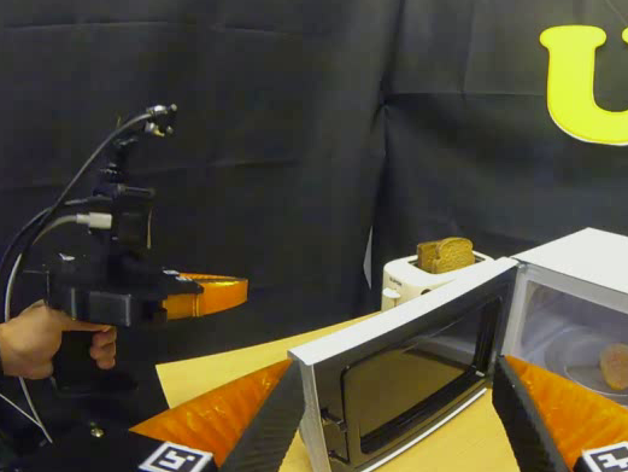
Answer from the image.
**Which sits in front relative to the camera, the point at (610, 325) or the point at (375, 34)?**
The point at (610, 325).

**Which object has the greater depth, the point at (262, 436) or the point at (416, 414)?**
The point at (416, 414).

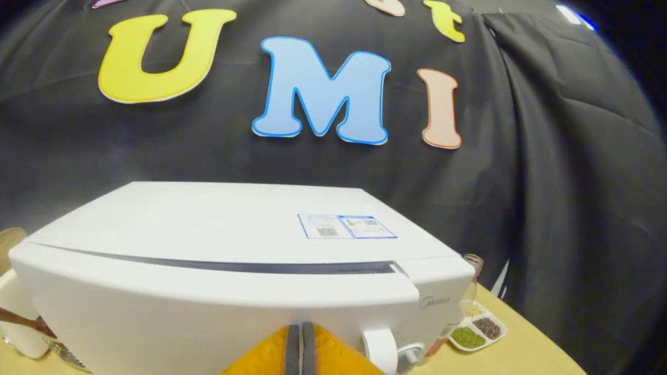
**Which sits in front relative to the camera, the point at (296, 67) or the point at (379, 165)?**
The point at (296, 67).

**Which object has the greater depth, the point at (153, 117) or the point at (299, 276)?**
The point at (153, 117).

